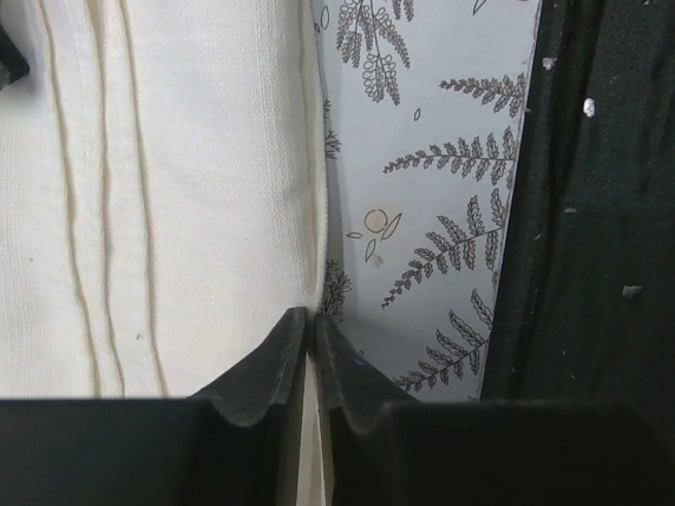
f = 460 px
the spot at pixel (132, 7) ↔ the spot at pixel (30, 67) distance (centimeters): 5
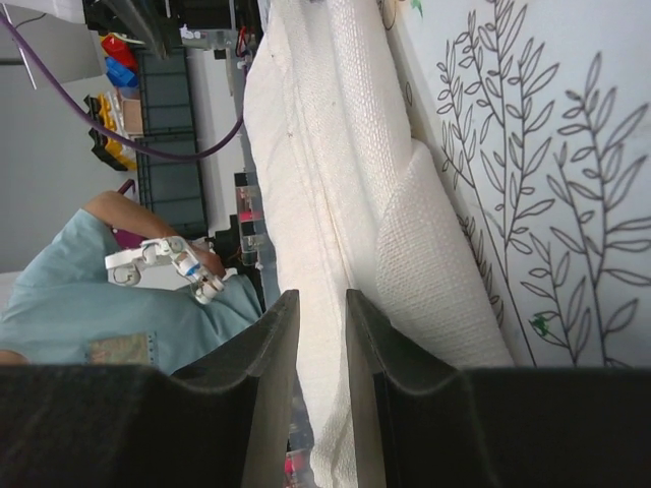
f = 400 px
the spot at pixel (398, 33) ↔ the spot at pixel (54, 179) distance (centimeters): 282
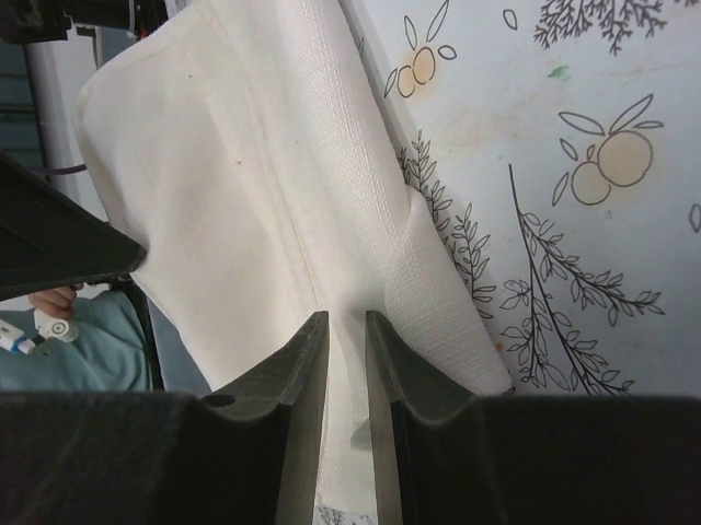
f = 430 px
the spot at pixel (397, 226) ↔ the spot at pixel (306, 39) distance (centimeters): 7
